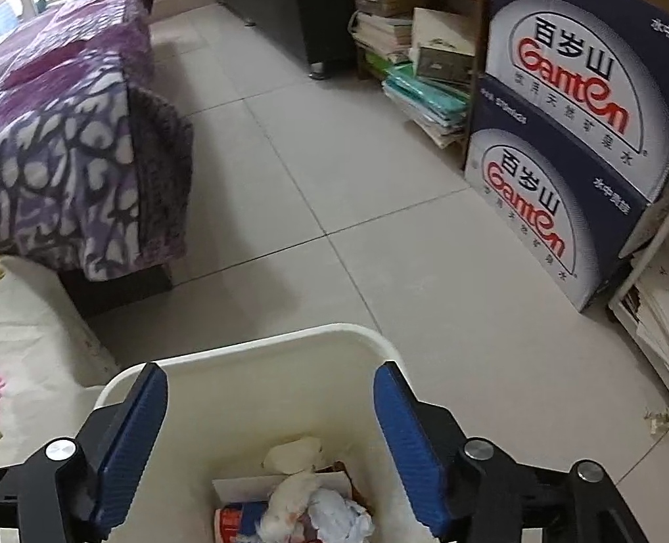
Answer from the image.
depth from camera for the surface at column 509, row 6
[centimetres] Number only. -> 47.7
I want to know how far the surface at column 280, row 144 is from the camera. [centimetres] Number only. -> 88.6
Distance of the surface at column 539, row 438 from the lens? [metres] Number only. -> 0.469
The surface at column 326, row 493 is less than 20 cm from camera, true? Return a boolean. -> false
